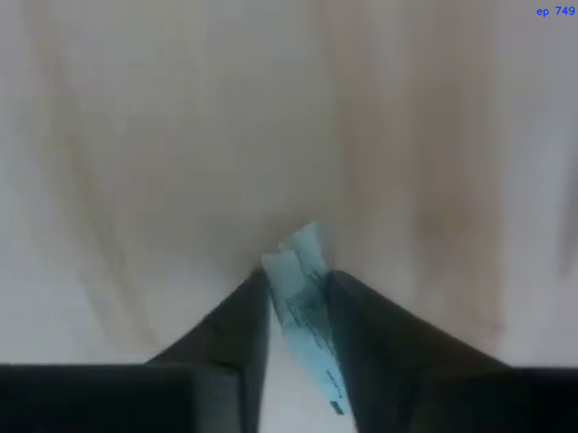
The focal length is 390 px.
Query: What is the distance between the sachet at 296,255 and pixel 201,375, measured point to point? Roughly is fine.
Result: ~7 cm.
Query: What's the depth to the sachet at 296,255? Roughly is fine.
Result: ~10 cm.
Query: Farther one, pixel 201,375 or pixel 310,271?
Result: Pixel 310,271.
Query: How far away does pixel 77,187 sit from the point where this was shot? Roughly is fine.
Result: ~9 cm.
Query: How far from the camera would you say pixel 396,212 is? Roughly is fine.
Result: ~11 cm.
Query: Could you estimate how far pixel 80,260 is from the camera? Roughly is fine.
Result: ~9 cm.
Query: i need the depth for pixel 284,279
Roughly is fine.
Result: ~10 cm.
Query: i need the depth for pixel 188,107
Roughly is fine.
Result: ~8 cm.
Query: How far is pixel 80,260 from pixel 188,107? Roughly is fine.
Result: ~5 cm.
